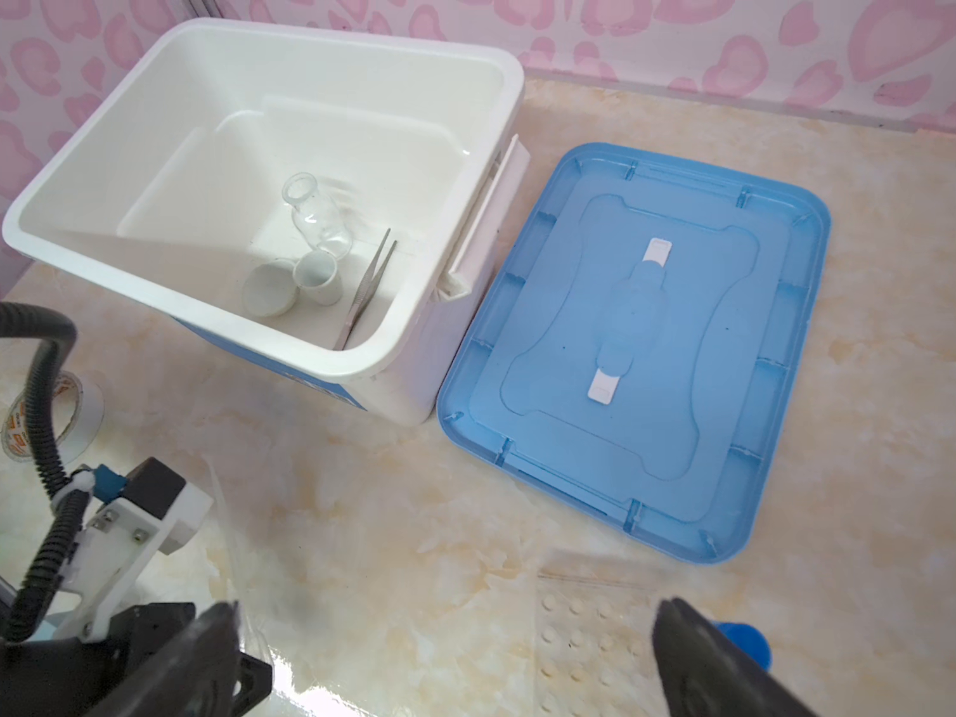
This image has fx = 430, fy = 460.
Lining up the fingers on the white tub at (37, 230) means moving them 295 mm left and 40 mm up.
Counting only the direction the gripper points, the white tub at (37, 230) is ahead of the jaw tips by 267 mm.
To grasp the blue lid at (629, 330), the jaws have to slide right.
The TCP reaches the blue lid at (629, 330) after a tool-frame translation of 165 mm right, 42 mm down and 287 mm forward.
